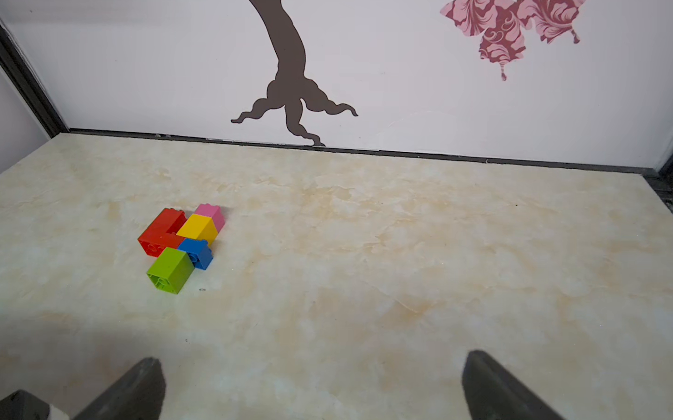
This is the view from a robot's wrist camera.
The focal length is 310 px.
1. I'd like the distance from the camera to point (389, 16).
18.3 inches, roughly.
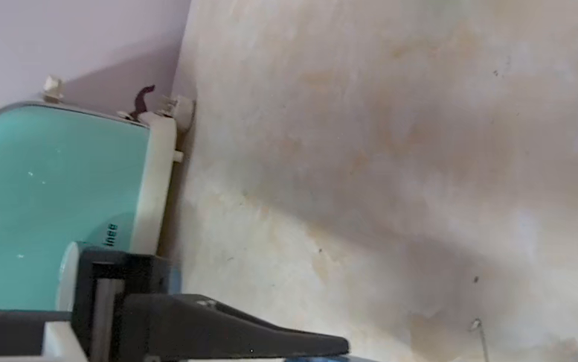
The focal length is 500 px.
2. I'd like the distance from the camera to point (501, 164).
9.3 inches, roughly.
